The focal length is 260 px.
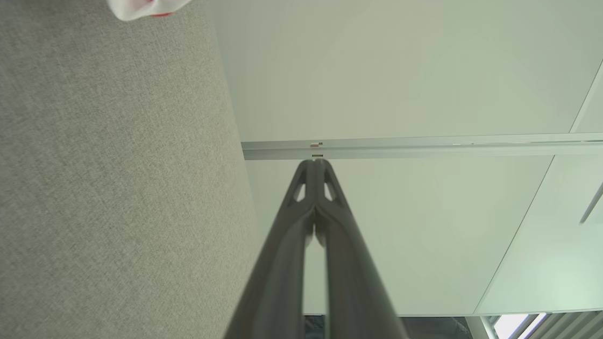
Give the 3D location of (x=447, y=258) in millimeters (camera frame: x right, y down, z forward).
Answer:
(569, 344, 1016)

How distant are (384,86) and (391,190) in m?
0.36

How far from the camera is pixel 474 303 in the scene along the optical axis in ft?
3.77

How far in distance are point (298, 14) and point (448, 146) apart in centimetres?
54.9

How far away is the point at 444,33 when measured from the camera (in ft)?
1.90

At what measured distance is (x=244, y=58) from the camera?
0.66 metres

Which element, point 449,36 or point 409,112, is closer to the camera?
point 449,36

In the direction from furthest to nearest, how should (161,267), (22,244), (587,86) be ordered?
(587,86)
(161,267)
(22,244)

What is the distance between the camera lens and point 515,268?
1.02 metres

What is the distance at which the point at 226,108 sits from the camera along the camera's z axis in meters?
0.40

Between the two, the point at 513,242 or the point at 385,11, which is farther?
the point at 513,242

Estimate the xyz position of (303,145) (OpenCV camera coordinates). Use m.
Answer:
(0.009, -0.076, 0.801)

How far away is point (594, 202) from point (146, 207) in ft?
4.08

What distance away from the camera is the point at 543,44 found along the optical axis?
562 mm

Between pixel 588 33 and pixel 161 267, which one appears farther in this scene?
pixel 588 33

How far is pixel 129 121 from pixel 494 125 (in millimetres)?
834

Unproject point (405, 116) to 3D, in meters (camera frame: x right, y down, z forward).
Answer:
(0.290, -0.149, 0.712)

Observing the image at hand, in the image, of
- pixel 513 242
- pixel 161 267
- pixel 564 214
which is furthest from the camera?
pixel 513 242

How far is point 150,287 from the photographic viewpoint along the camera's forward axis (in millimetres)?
219

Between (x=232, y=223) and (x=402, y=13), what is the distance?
1.886 feet

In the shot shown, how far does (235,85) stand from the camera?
2.290ft

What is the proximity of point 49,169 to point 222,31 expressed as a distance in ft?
1.93

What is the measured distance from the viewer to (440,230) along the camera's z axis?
968 mm
